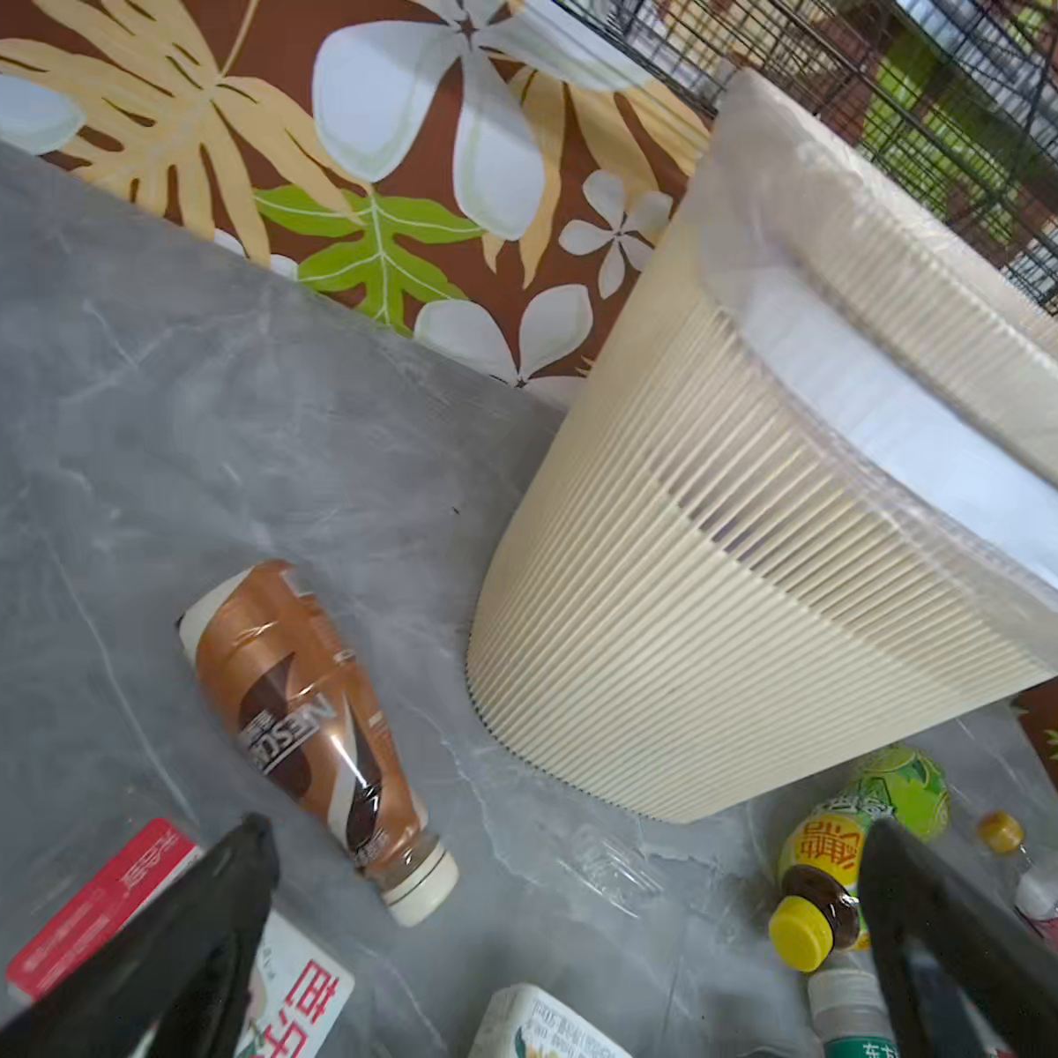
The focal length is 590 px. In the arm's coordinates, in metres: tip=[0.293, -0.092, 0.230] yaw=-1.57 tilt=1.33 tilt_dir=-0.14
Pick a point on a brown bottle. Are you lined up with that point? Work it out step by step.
Brown bottle: pixel (305, 716)
Going straight down, the gripper lands at: (300, 1032)
Offset right in the image ~ -0.030 m
Offset up in the image ~ 0.095 m
Image right, in the arm's axes = (cos(yaw), sin(yaw)) = (cos(-1.57), sin(-1.57)) = (0.001, -1.000)
Image up, in the arm's axes = (-sin(yaw), cos(yaw)) = (1.000, 0.001)
Move = offset right * image right + offset up * image up = -0.030 * (0.001, -1.000) + 0.095 * (1.000, 0.001) = (0.095, 0.030) m
Goal = tip + move = (0.293, -0.092) + (0.095, 0.030) = (0.388, -0.062) m
Distance to move = sqrt(0.095**2 + 0.030**2) = 0.100 m
Lined up (within 0.02 m)? 0.100 >= 0.02, so no
